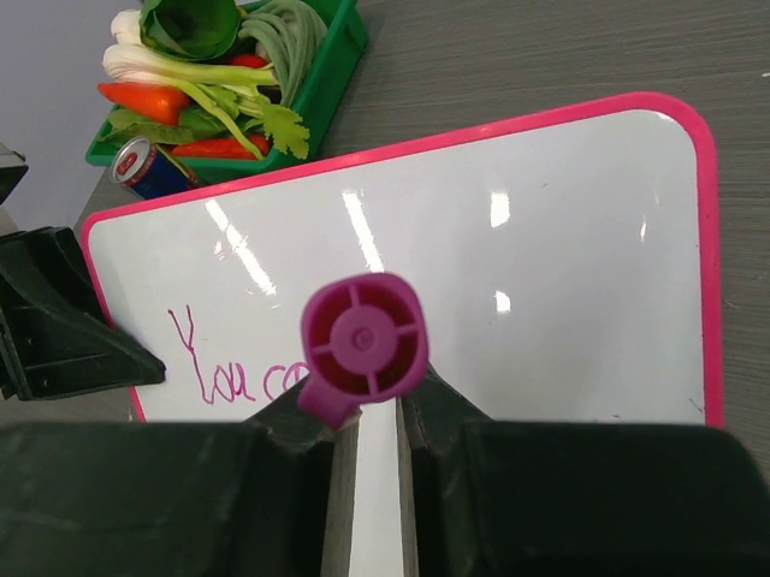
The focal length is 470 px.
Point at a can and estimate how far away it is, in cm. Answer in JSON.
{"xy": [142, 167], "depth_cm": 41.6}
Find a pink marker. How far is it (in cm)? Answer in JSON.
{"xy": [365, 335], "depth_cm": 6.6}
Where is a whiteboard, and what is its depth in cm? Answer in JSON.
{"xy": [551, 237], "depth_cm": 19.1}
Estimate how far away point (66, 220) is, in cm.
73.3
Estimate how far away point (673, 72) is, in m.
0.36
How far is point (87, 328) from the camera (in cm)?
29.5
